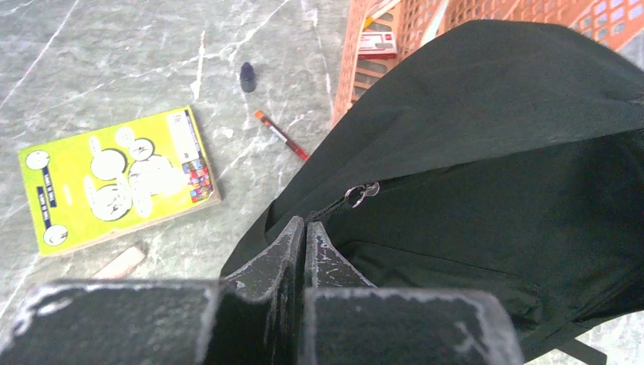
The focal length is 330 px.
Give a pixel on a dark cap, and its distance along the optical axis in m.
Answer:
(247, 76), 0.428 m

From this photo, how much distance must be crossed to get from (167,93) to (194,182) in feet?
0.45

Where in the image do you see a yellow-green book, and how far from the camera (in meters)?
[114, 179], 0.384 meters

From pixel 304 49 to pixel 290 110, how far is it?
101 mm

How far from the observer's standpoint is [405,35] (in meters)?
0.48

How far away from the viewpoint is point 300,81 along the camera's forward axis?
482mm

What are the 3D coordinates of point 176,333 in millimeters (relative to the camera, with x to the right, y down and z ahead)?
(-14, 14, 31)

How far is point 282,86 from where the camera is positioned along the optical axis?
0.47m

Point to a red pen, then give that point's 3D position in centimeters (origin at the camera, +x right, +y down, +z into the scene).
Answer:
(281, 135), at (-5.5, -6.7, 45.3)

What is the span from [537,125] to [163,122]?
1.317 ft

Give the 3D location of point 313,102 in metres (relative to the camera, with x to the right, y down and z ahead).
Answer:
(-0.011, -0.120, 0.479)

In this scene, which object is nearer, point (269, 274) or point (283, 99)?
point (269, 274)

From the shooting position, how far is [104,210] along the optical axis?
37.4cm

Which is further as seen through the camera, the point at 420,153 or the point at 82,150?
the point at 82,150

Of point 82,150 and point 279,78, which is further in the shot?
point 279,78

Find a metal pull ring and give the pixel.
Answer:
[361,193]

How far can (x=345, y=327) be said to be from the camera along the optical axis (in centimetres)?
3.1

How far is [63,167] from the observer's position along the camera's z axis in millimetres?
377

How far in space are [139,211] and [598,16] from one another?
0.65 meters

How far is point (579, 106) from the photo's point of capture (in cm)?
13.6

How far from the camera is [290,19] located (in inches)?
19.60

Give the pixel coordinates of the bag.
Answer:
(494,152)
